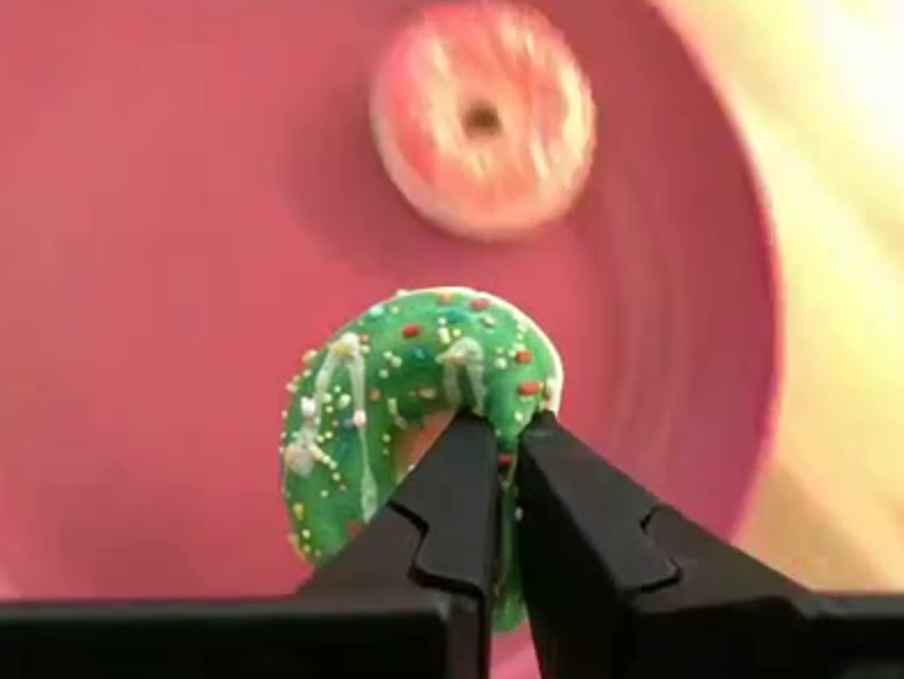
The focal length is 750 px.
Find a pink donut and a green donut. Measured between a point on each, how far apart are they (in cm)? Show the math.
Pink donut: at (482, 113), depth ≈ 15.2 cm
Green donut: at (441, 352), depth ≈ 10.8 cm
Gap in the image plane ≈ 4.7 cm
Depth gap = 15.2 - 10.8 = 4.4 cm
Distance = √(gap in the image plane² + depth gap²) = √(4.7² + 4.4²) = 6.4 cm
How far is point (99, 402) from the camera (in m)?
0.14
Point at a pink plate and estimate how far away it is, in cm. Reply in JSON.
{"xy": [65, 214], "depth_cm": 15.0}
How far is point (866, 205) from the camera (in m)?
0.19
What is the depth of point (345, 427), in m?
0.11
